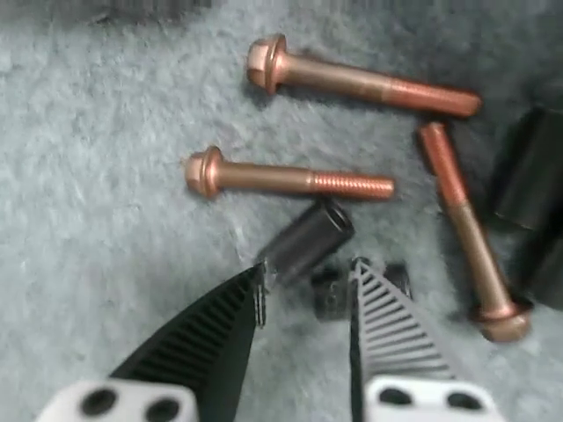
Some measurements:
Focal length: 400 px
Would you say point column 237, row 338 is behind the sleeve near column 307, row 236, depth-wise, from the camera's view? nope
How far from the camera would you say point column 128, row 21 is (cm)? Roughly 15.4 cm from the viewpoint.
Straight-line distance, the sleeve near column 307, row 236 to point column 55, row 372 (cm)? Close to 16.4 cm.
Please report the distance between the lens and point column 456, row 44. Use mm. I'd estimate 124 mm.
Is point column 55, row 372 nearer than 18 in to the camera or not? yep
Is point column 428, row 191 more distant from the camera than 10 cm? yep
